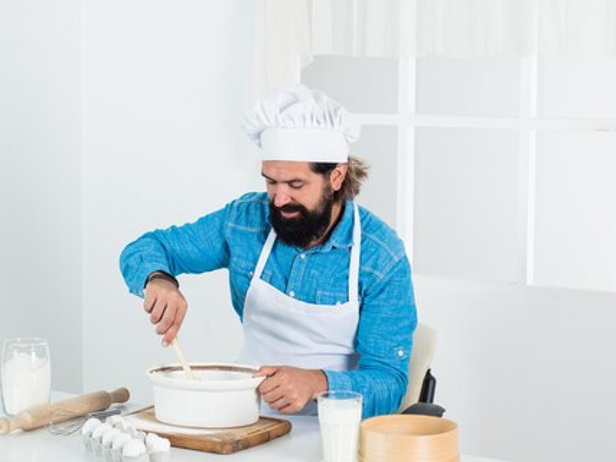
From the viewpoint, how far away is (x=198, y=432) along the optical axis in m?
2.61

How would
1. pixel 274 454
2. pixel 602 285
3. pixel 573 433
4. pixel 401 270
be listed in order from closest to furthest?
pixel 274 454 → pixel 401 270 → pixel 573 433 → pixel 602 285

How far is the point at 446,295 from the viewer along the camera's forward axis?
4.14 metres

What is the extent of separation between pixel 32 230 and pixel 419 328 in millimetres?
1778

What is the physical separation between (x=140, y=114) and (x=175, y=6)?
0.39 m

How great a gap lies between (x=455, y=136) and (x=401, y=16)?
2.12 meters

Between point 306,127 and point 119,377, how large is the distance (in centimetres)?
192

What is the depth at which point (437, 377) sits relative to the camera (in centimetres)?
415

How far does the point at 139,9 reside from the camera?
183 inches

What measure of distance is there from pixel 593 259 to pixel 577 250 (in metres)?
0.08

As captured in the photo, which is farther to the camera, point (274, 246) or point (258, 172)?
point (258, 172)

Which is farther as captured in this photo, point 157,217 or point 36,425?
point 157,217

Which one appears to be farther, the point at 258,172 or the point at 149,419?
the point at 258,172

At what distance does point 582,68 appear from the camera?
6.19 metres

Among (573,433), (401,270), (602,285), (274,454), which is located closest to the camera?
(274,454)

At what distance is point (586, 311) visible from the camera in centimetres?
392

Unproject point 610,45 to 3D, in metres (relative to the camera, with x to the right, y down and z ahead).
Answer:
(0.83, -0.51, 3.78)

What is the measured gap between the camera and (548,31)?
12.7 ft

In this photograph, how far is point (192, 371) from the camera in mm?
2839

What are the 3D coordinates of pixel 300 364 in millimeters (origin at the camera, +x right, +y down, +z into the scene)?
(-17, 306, 3149)

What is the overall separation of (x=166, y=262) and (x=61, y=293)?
1.49 m

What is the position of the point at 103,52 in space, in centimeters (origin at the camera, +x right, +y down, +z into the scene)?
(-71, -61, 472)

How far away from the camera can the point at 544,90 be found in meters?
6.31
